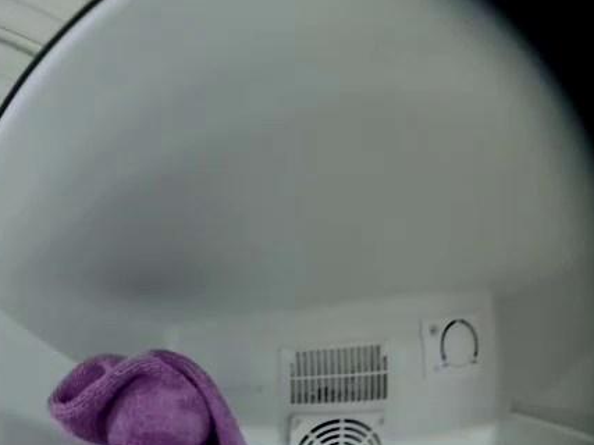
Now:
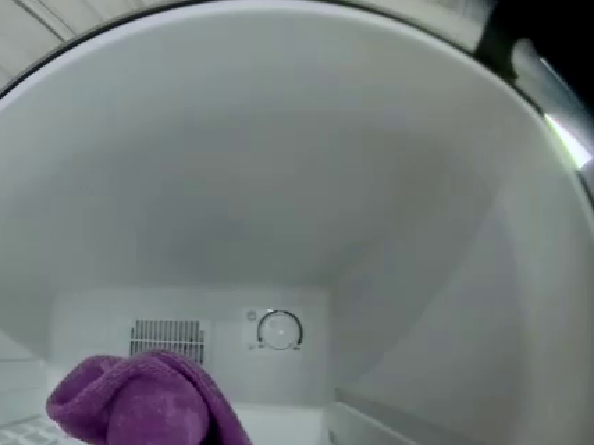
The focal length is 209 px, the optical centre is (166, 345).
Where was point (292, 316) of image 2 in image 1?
[468, 325]
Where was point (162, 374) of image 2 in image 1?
moved
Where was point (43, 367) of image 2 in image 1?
hidden
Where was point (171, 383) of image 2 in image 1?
moved
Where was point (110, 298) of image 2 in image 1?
[253, 325]
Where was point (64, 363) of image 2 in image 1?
hidden
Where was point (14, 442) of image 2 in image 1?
out of view
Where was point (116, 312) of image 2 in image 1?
[264, 343]
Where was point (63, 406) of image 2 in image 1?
on the gripper
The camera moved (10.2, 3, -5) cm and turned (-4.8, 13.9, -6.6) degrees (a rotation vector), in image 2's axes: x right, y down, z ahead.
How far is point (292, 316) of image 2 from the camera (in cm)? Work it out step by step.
Same point in image 1: (468, 325)
Lens distortion: too large to triangulate
Estimated depth ~ 18.1 cm
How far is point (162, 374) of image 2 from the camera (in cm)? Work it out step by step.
Same point in image 1: it moved, so can't triangulate
Estimated depth ~ 9.1 cm
